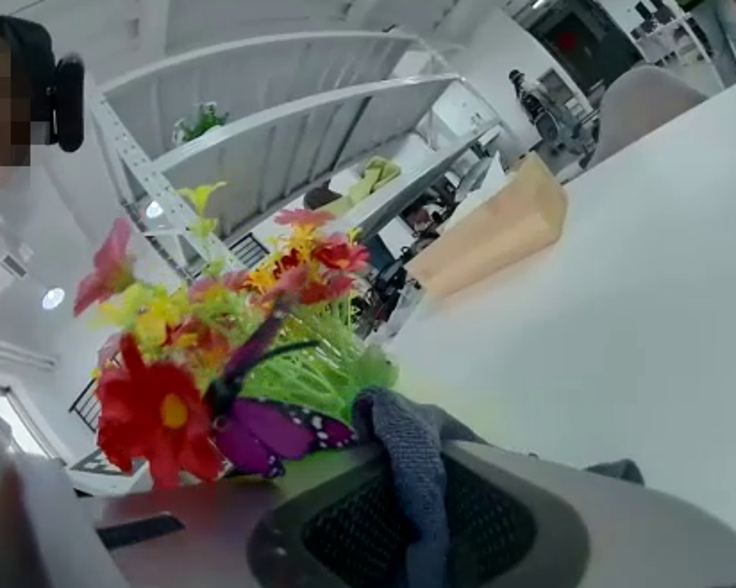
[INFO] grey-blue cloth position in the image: (408, 488)
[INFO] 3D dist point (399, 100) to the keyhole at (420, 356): No keyhole visible.
